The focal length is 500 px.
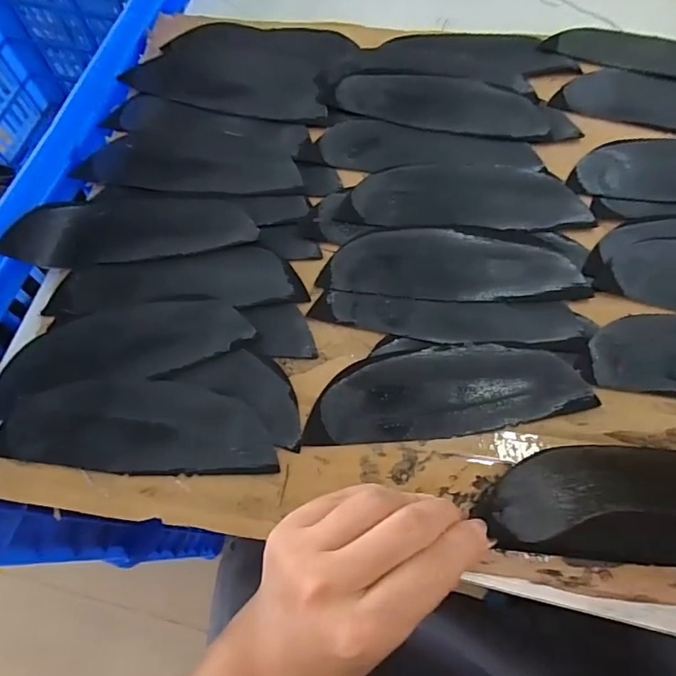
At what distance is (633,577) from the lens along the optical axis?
23.4 cm

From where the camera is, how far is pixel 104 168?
12.86 inches

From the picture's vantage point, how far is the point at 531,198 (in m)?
0.302

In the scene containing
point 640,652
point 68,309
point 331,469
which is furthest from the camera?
point 640,652

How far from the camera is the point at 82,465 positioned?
25.6 centimetres

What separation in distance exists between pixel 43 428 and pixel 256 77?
260 mm

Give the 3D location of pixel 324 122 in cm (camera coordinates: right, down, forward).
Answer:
(-0.9, -14.3, 33.2)

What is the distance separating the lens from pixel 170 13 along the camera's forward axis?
1.296ft

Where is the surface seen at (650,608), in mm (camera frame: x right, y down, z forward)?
(144, 124, 231)

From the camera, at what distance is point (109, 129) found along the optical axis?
0.345 meters

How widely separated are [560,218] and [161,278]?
0.238 meters

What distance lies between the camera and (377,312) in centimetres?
28.3

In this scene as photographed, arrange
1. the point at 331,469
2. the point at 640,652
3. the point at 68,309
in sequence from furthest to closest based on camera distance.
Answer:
the point at 640,652
the point at 68,309
the point at 331,469

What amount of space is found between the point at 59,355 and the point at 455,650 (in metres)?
0.328

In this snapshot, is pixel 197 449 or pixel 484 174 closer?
pixel 197 449

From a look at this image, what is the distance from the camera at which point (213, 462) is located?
0.834 feet

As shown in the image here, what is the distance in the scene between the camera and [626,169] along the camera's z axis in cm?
30.9

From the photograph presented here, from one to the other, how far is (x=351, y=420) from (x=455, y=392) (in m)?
0.057

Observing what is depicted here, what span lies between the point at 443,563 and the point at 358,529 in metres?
0.036

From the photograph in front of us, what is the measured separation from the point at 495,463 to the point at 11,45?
935 millimetres

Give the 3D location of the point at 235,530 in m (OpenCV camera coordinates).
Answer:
(-0.050, 0.095, 0.247)

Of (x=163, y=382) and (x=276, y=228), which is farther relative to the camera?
(x=276, y=228)

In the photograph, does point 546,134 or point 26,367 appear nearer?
point 26,367
